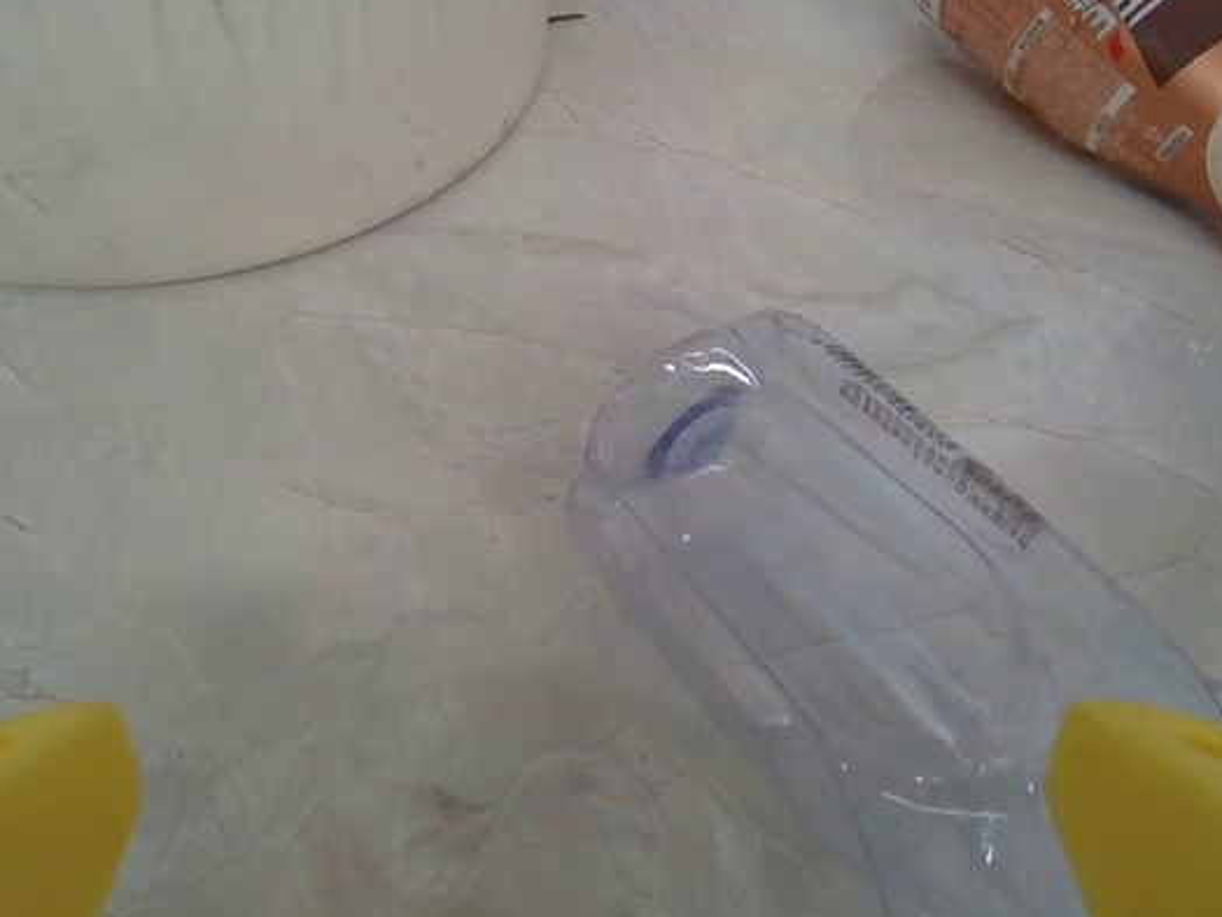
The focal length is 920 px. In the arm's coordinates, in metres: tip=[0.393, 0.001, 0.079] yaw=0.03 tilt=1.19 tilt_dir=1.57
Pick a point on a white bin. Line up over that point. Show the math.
White bin: pixel (148, 64)
Where the gripper would land: (559, 907)
Offset right in the picture ~ -0.075 m
Offset up in the picture ~ 0.110 m
Picture right, in the arm's axes = (cos(yaw), sin(yaw)) = (cos(0.03), sin(0.03)) = (1.000, 0.030)
Picture up, in the arm's axes = (-sin(yaw), cos(yaw)) = (-0.030, 1.000)
Move = offset right * picture right + offset up * picture up = -0.075 * (1.000, 0.030) + 0.110 * (-0.030, 1.000) = (-0.078, 0.108) m
New position = tip + move = (0.393, 0.001) + (-0.078, 0.108) = (0.315, 0.109) m
Distance to move = sqrt((-0.078)**2 + 0.108**2) = 0.133 m
Lined up before the move (within 0.02 m)? 0.133 >= 0.02, so no
